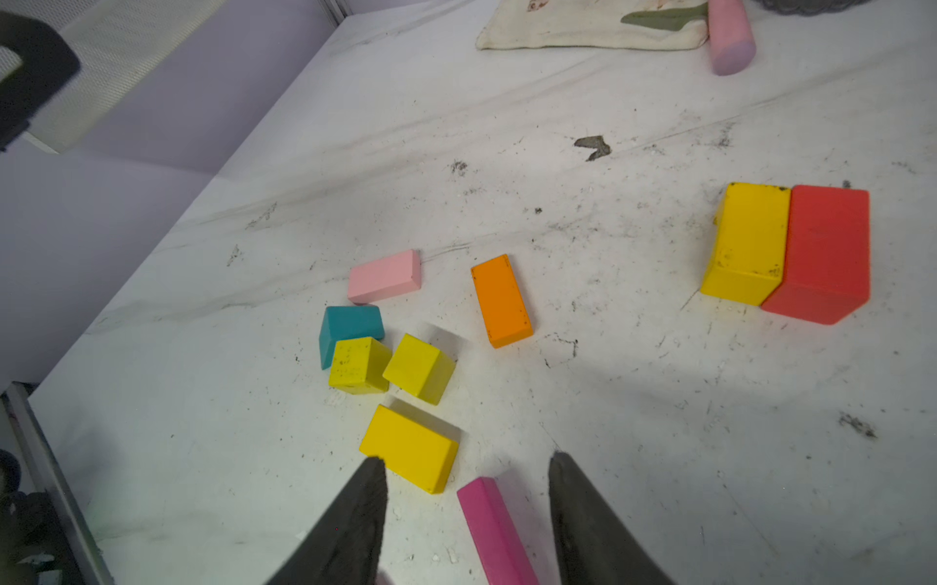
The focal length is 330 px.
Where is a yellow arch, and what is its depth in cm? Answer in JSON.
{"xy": [750, 237], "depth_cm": 17.4}
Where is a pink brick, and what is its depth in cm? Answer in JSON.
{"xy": [384, 276], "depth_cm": 26.8}
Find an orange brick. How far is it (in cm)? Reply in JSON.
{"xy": [501, 301], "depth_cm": 22.3}
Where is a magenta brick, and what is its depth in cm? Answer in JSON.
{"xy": [494, 532], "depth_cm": 15.5}
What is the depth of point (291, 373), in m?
0.273
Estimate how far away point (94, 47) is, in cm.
30.2
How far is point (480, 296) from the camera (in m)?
0.230
